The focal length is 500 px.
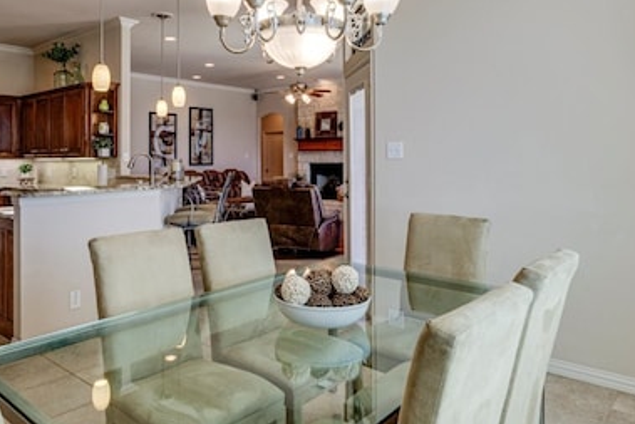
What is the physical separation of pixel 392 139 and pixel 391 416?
2412 millimetres

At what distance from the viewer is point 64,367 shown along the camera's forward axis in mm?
1864

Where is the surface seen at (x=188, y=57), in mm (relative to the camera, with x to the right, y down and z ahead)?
(-2150, -2557, 7941)

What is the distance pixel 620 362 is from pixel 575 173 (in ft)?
3.38

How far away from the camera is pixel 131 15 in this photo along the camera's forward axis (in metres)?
5.48

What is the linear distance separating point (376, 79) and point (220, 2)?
1.67 m

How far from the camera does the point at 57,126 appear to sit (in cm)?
617

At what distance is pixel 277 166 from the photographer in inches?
480

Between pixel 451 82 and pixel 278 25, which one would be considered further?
pixel 451 82

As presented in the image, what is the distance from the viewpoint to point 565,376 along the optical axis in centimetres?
310

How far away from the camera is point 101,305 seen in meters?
1.96

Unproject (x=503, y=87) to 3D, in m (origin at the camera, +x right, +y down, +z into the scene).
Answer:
(1.10, -0.76, 3.10)

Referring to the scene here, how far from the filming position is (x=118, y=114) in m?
5.97

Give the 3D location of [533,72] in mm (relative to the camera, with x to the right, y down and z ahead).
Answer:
(1240, -818, 2995)

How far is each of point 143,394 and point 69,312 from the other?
2.14 metres

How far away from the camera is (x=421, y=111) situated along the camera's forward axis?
3406 mm

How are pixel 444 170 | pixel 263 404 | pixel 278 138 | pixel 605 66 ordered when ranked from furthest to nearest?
pixel 278 138 > pixel 444 170 > pixel 605 66 > pixel 263 404

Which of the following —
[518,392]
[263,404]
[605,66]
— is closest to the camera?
[518,392]

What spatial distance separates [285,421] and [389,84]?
2.42m

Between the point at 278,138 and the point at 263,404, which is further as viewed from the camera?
the point at 278,138

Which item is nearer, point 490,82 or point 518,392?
point 518,392

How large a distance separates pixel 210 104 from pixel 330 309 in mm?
9628

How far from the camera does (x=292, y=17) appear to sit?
2.32m
